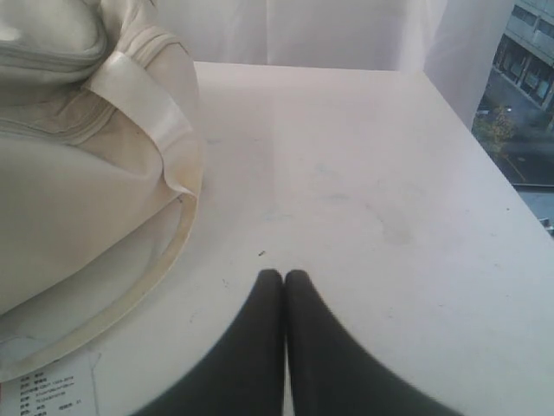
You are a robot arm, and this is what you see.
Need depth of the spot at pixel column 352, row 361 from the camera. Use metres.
0.074 m
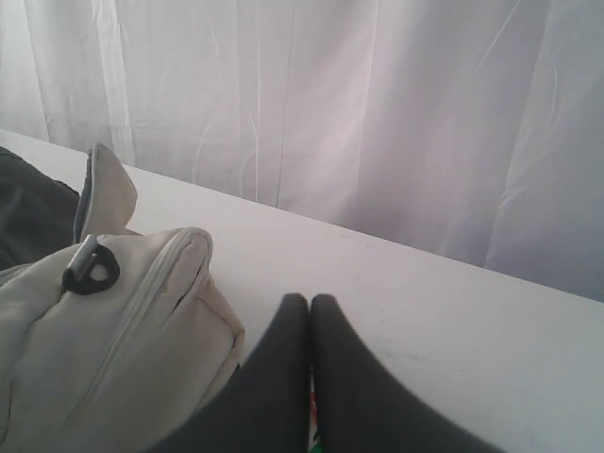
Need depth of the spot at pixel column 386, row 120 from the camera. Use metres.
0.780 m
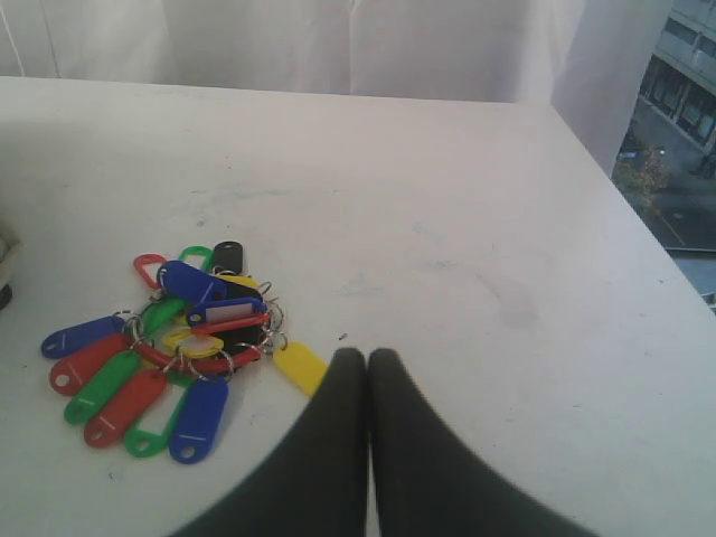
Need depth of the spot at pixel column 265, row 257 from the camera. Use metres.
0.426 m
